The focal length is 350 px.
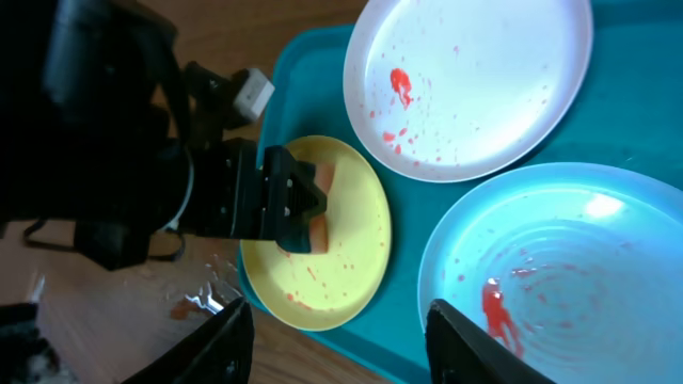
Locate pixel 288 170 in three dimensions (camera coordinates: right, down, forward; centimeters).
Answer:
(-3.6, -1.5, 25.4)

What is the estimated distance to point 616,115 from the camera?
22.6 centimetres

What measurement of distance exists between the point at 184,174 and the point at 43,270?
2.790 feet

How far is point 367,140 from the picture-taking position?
309 millimetres

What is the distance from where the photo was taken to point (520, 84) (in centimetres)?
25.5

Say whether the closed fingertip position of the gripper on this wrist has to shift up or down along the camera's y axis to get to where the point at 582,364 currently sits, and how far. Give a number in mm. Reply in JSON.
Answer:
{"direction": "down", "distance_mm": 78}

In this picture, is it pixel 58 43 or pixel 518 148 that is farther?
pixel 518 148

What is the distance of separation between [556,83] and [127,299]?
2.124 feet

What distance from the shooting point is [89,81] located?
153mm

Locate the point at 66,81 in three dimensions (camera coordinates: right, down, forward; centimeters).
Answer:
(-11.7, -4.7, 14.8)

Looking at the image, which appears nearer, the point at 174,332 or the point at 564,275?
the point at 564,275

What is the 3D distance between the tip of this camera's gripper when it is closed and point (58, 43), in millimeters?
157

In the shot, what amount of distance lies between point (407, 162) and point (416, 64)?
8.6 cm

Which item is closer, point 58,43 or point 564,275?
point 58,43

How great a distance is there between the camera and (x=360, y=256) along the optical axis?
0.324m

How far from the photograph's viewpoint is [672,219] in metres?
0.194

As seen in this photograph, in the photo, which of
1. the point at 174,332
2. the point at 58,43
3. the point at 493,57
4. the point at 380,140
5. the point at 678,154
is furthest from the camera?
the point at 174,332

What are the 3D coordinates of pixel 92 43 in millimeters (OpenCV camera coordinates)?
(-106, -64, 148)

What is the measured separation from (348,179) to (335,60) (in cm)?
13.1

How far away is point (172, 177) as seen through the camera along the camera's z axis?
20.6 centimetres

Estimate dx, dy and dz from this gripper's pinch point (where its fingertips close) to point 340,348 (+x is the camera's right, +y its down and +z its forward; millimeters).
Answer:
(3, 110, 221)

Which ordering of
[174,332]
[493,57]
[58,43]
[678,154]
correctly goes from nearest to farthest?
[58,43]
[678,154]
[493,57]
[174,332]

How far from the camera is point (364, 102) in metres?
0.318

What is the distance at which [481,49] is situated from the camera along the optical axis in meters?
0.273

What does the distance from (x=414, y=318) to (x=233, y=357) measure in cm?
23.8

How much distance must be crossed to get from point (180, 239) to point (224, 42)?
283 millimetres

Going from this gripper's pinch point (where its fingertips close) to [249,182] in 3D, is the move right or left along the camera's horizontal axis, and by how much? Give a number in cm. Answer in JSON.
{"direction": "left", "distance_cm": 6.0}
